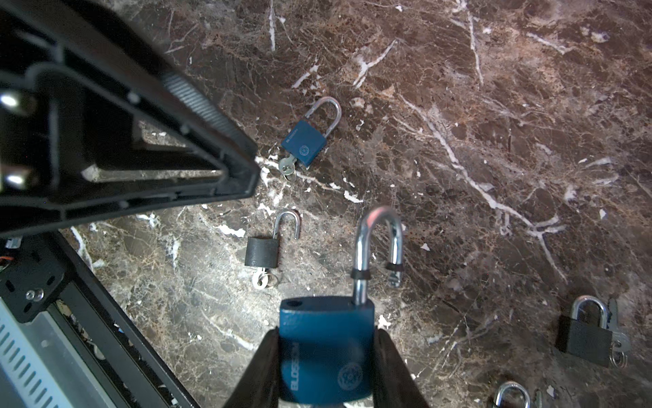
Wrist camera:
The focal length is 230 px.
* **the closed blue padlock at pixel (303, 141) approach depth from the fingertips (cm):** 18.5
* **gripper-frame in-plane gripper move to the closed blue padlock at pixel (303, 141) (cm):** left by 1.9, up by 4.0
